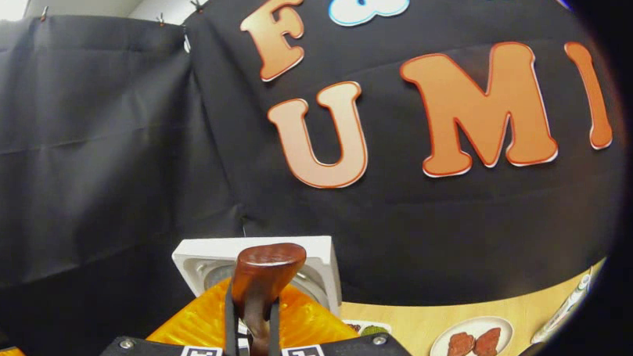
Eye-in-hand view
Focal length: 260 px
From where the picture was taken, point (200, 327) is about 7.6 centimeters away.
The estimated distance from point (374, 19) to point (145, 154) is 84.5 centimeters.
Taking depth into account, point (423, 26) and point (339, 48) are 25.4 centimeters apart.
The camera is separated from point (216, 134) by 94.1 centimeters.
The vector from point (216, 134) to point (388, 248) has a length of 79.9 centimeters.
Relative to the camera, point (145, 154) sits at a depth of 67.5 centimeters.
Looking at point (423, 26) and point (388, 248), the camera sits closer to point (423, 26).
